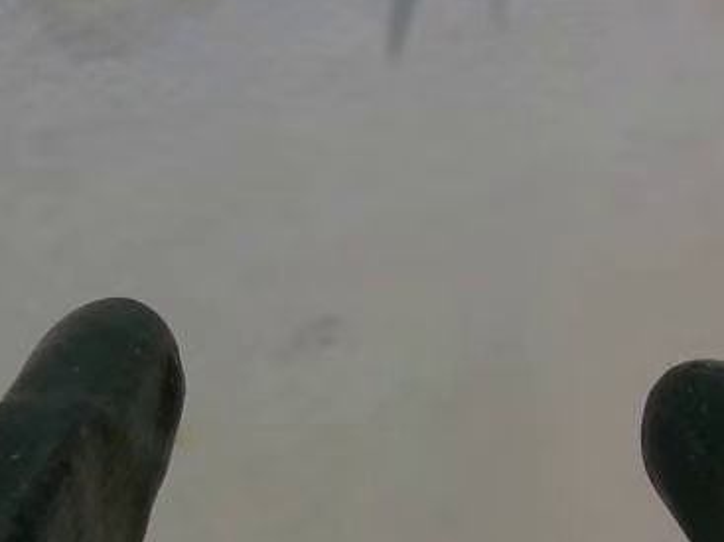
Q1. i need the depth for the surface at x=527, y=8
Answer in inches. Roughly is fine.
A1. That's 12 inches.

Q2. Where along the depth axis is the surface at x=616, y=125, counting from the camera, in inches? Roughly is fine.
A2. It's about 14 inches away.

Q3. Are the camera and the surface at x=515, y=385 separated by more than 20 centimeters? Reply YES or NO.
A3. YES

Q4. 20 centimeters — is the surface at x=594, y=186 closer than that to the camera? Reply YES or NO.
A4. NO

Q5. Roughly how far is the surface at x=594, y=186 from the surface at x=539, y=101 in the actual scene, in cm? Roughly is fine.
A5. Just about 6 centimeters.

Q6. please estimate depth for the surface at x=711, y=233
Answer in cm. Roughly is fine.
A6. The surface at x=711, y=233 sits about 42 centimeters away.

